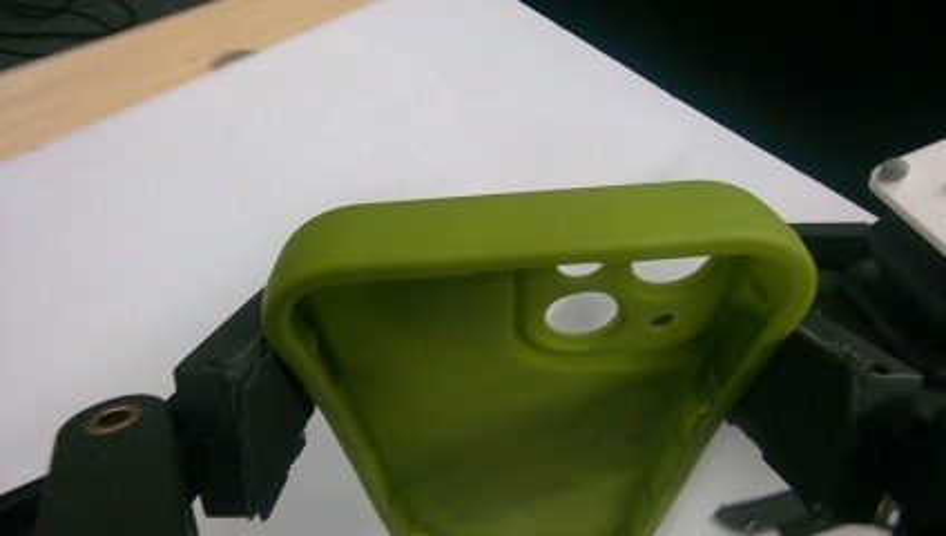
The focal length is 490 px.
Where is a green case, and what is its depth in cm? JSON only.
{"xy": [523, 427], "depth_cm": 9.6}
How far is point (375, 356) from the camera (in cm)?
8.1
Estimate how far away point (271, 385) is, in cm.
7.2
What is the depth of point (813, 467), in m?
0.070
